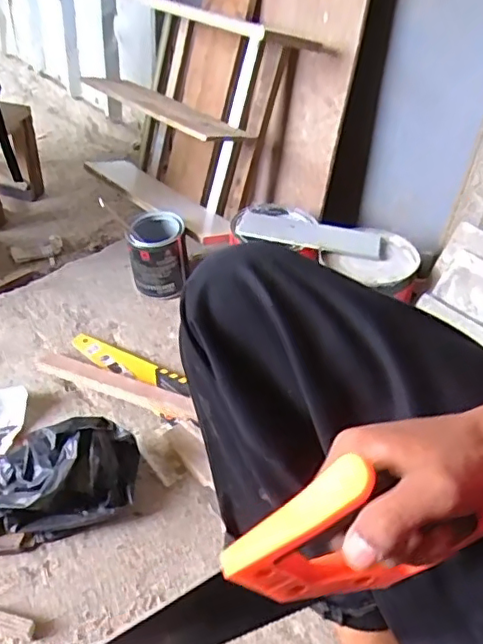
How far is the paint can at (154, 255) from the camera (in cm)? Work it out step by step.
Endpoints: (158, 211), (158, 299)
Real size ≈ 16.5 cm
Apparent size = 299 - 211 = 88 px
Focal length ≈ 590 px
Depth = focal length * real size / apparent size = 590 * 16.5 / 88 = 110.6 cm
